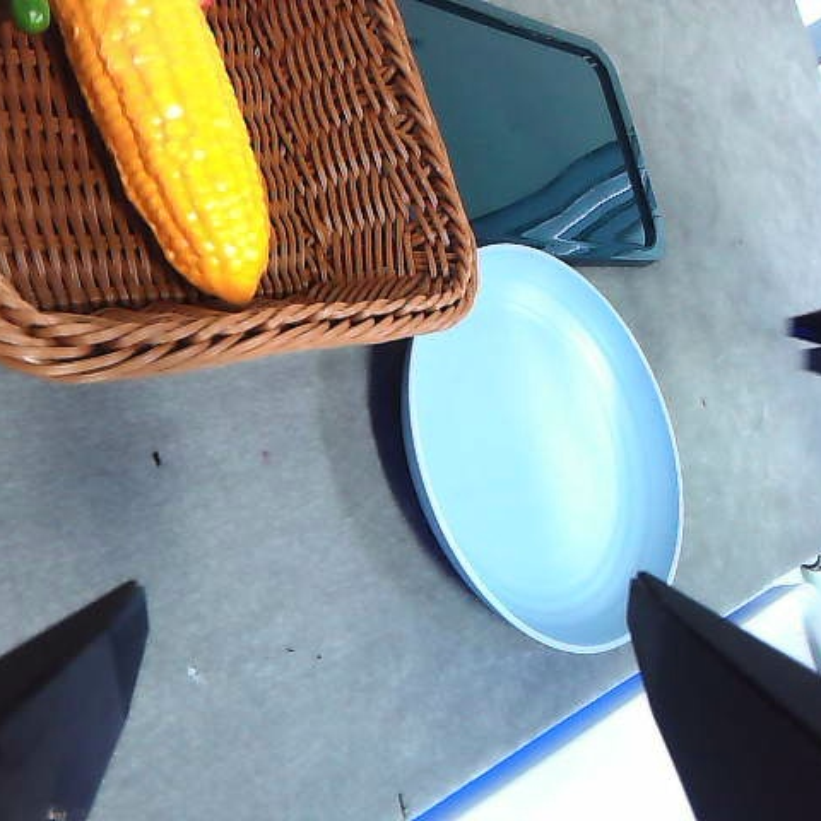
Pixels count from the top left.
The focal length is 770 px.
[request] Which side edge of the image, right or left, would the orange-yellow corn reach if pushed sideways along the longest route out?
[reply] right
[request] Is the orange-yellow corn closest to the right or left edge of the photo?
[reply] left
